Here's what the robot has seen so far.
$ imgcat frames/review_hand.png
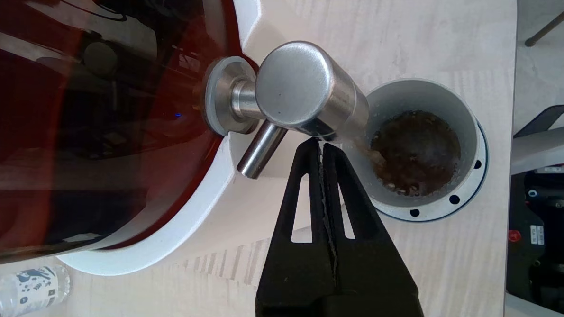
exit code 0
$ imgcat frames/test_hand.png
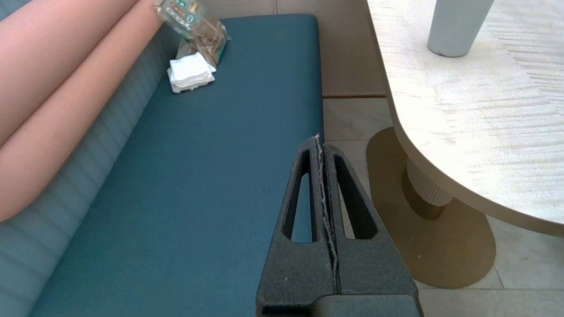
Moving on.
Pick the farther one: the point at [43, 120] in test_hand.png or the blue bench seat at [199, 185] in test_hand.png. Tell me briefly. The blue bench seat at [199, 185] in test_hand.png, by depth.
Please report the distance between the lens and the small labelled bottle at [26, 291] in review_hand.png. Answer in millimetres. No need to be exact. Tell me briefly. Depth: 512 millimeters.
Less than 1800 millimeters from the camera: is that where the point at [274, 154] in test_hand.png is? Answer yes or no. Yes.
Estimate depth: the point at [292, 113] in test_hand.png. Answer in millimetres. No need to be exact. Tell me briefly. Somewhere near 849 millimeters.
